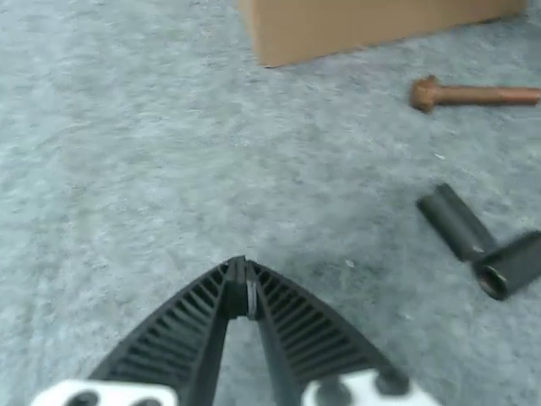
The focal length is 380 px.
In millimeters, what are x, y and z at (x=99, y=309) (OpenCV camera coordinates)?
(-78, 49, 176)

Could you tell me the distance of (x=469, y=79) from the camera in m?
0.235

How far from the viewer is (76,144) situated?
0.725 feet

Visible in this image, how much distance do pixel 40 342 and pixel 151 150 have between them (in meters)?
0.109

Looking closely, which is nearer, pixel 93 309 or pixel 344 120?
pixel 93 309

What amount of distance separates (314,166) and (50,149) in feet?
0.496

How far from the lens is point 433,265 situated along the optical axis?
18.1 cm

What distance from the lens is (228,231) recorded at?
192mm

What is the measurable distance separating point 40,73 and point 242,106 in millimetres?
136

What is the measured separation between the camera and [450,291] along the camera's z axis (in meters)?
0.175

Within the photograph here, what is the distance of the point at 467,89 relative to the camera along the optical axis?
217 mm

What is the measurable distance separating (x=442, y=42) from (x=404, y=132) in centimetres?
8.1

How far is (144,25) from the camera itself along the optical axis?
0.268 metres

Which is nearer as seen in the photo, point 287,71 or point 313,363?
point 313,363

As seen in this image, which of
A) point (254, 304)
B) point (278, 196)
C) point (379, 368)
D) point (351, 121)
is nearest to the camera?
point (379, 368)

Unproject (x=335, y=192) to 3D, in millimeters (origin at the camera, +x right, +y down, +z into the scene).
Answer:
(35, -6, 201)

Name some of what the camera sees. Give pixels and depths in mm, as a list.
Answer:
- loose bolt (473, 94): 217 mm
- sleeves (456, 222): 176 mm
- carpet (153, 152): 217 mm

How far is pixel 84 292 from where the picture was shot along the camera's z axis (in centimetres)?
18.0
